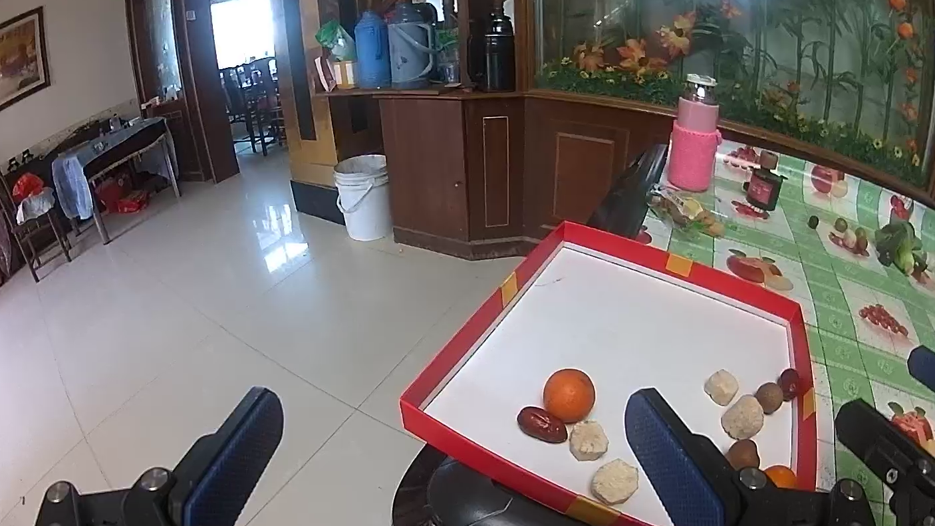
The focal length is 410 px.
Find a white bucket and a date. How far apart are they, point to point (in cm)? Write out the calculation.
White bucket: at (360, 177), depth ≈ 188.0 cm
Date: at (537, 423), depth ≈ 22.4 cm
Offset across the image ≈ 72.9 cm
Depth offset = 188.0 - 22.4 = 165.6 cm
Straight-line distance = sqrt(offset across the image^2 + depth offset^2) = sqrt(72.9^2 + 165.6^2) = 180.9 cm
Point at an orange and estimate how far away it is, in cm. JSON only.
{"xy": [566, 390], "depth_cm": 22.6}
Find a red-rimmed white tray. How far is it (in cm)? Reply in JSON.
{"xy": [626, 312], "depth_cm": 32.4}
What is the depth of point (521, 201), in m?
1.723
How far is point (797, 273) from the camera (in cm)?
37.3
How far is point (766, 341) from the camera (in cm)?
28.5
